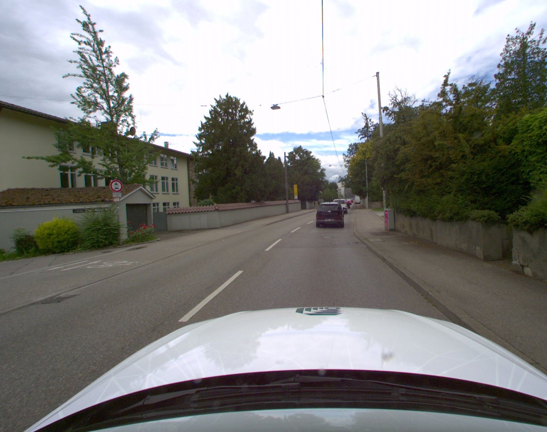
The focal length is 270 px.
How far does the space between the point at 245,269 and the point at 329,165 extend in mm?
38235

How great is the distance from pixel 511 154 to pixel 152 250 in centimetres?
1332

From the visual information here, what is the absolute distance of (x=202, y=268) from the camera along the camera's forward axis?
304 inches

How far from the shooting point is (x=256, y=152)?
29417mm

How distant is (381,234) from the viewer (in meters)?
12.0

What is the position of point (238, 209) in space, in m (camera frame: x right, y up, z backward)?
(-2.92, 0.63, -25.18)

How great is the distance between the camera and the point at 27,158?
18693 millimetres

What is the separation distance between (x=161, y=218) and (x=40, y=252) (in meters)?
7.96

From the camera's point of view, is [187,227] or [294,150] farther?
[294,150]

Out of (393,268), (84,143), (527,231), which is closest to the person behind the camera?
(527,231)

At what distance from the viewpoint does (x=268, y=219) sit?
29.3 meters

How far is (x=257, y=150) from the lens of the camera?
34.3 meters

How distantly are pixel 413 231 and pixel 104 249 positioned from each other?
535 inches

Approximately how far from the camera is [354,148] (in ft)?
171

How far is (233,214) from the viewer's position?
79.9ft

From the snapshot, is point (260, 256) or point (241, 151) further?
point (241, 151)

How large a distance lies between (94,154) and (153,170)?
33.2 ft

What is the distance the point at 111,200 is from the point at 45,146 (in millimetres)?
11366

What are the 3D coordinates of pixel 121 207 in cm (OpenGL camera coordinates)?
(-794, 48, -1611)

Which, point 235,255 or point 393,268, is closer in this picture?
point 393,268

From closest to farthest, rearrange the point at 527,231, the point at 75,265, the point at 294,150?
the point at 527,231, the point at 75,265, the point at 294,150

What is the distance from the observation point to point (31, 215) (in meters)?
14.5

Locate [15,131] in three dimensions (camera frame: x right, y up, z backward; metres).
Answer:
(-16.28, 5.43, -20.15)
